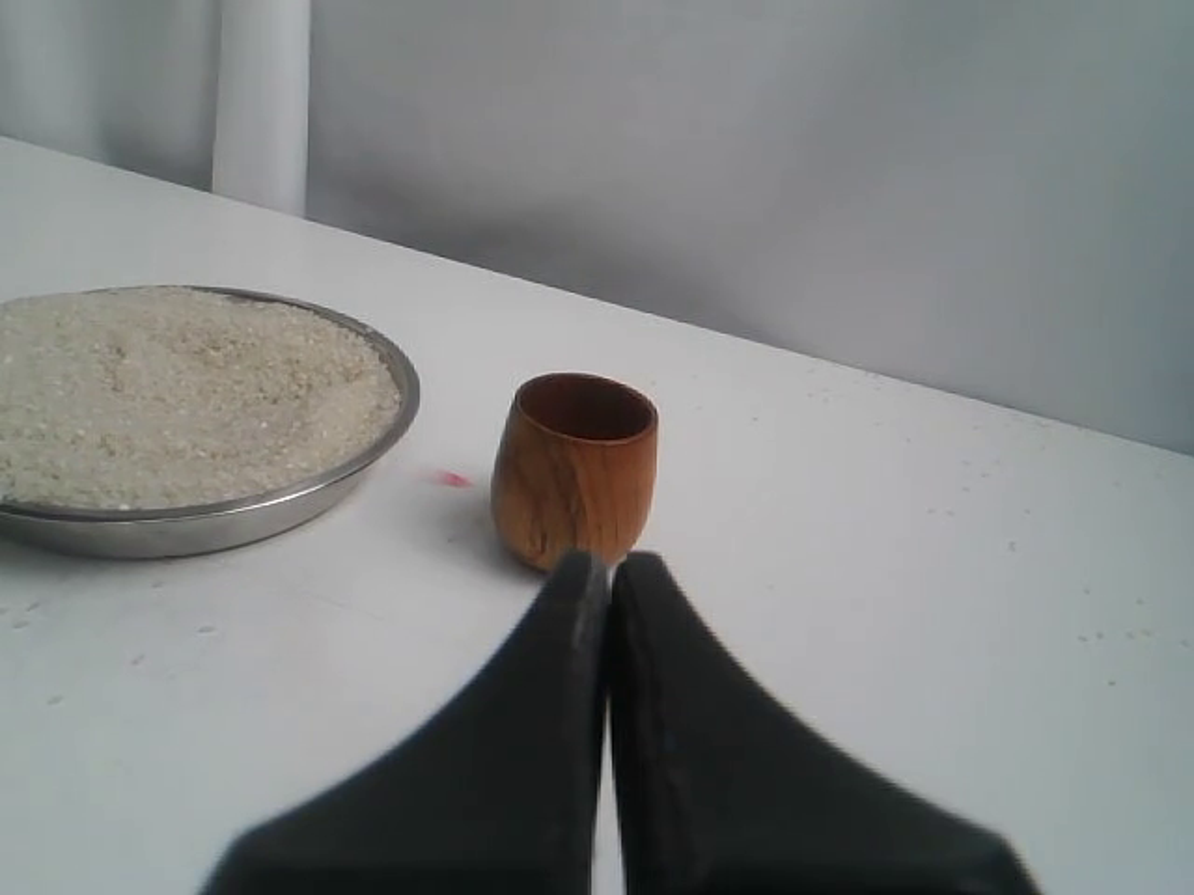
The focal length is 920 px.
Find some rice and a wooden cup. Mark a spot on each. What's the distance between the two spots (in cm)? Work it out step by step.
Rice: at (155, 396), depth ≈ 43.8 cm
Wooden cup: at (573, 474), depth ≈ 37.8 cm
Difference across the image ≈ 20.2 cm
Depth difference = 43.8 − 37.8 = 6.0 cm
Total distance = √(difference across the image² + depth difference²) = √(20.2² + 6.0²) = 21.1 cm
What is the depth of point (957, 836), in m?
0.060
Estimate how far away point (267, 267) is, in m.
0.685
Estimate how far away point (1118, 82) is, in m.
0.593
